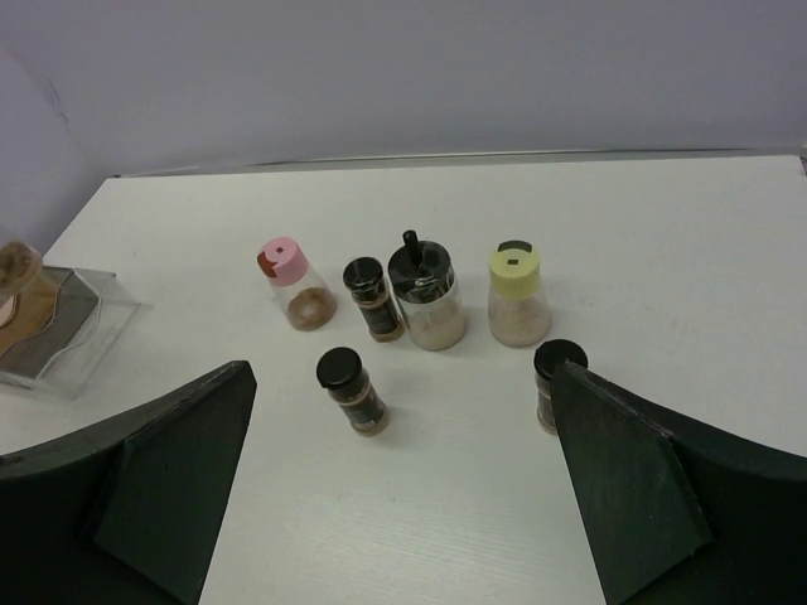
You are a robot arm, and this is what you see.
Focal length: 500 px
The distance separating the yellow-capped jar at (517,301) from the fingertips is 33.6 cm.
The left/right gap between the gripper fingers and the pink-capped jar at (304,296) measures 10.9 cm left.
